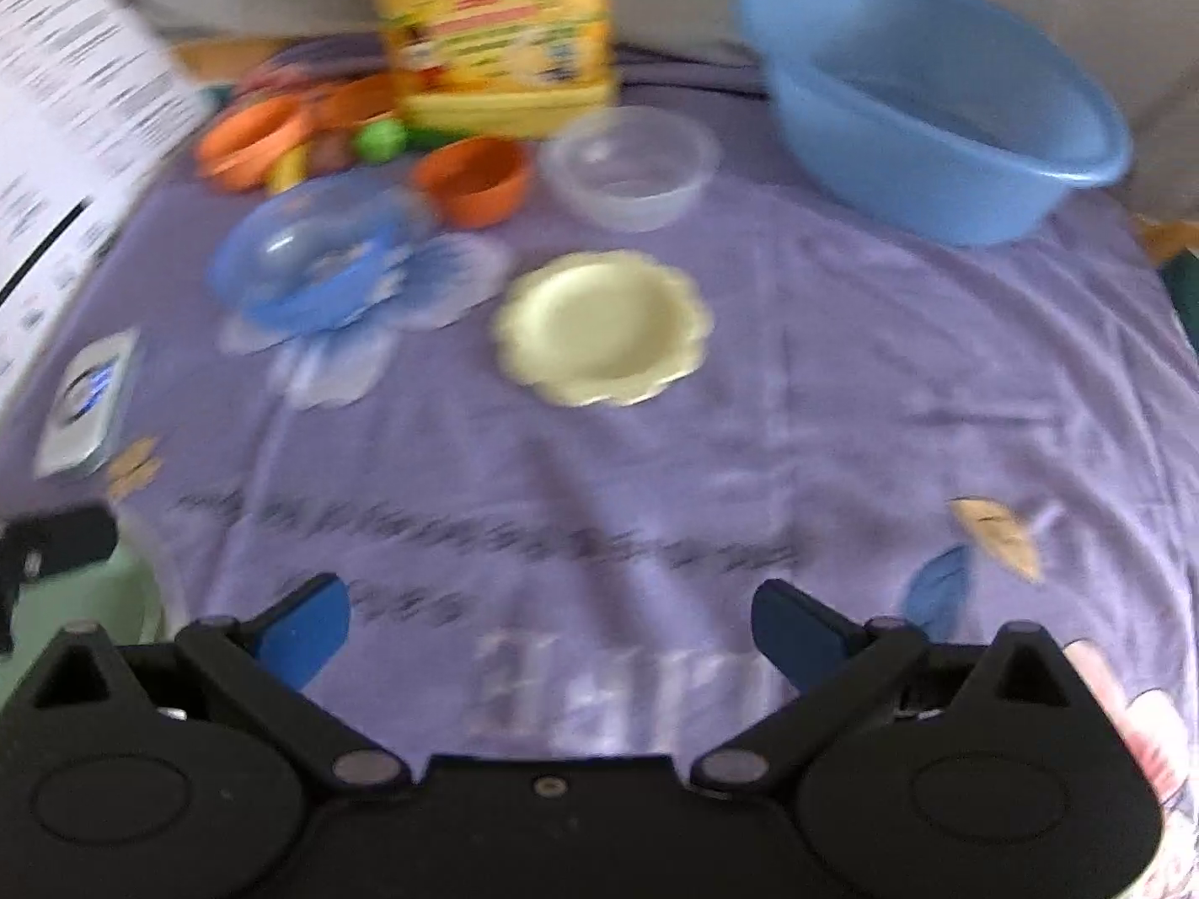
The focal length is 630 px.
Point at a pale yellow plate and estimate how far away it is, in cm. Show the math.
Pixel: (604, 327)
Edges: (493, 330), (712, 326)
Apparent size = sqrt((712 - 493)**2 + (330 - 326)**2) = 219 px
True size ~ 10.6 cm
Distance = focal length * true size / apparent size = 630 * 10.6 / 219 = 30.5 cm
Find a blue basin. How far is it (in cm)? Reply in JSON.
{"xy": [928, 99], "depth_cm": 38.8}
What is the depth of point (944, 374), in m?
0.264
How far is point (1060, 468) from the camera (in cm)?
22.6
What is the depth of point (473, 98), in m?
0.377
